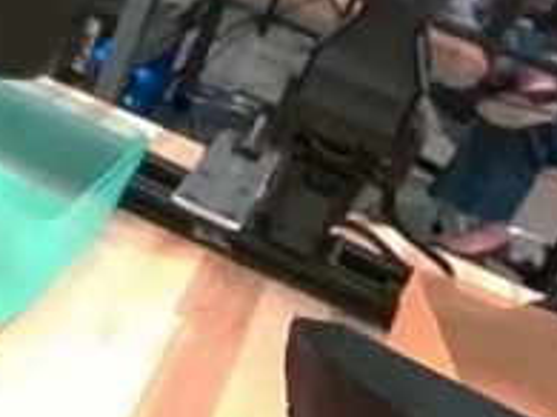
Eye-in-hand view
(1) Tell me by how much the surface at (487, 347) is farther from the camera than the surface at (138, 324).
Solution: ~3.4 inches
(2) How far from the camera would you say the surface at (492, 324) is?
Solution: ~22.9 inches
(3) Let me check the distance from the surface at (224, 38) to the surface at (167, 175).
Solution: ~88.7 inches
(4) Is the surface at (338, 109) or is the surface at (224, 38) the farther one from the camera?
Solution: the surface at (224, 38)
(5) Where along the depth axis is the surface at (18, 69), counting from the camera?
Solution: ~6.7 inches
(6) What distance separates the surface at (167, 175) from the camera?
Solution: ~26.0 inches
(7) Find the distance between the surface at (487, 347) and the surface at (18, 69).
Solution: ~18.0 inches
